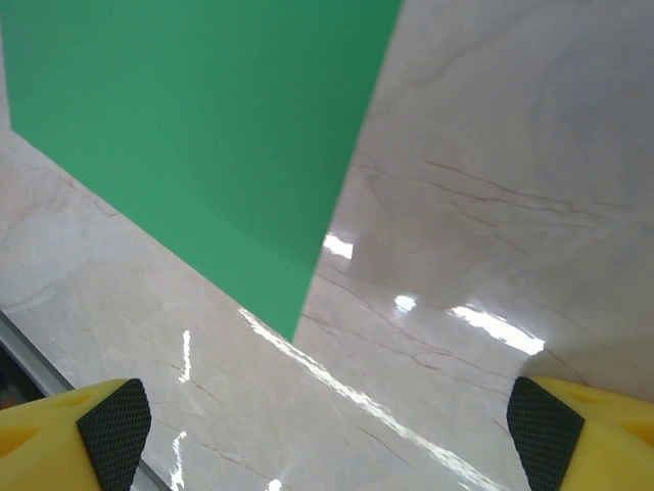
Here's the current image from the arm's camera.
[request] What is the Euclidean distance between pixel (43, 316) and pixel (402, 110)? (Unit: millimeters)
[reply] 274
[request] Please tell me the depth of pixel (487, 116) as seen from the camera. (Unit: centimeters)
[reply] 8.0
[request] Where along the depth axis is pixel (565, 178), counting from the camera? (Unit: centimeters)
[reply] 7.6
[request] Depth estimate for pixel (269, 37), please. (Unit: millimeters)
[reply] 103
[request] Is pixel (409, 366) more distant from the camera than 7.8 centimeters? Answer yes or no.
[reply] Yes.
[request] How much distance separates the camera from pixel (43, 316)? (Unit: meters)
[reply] 0.260
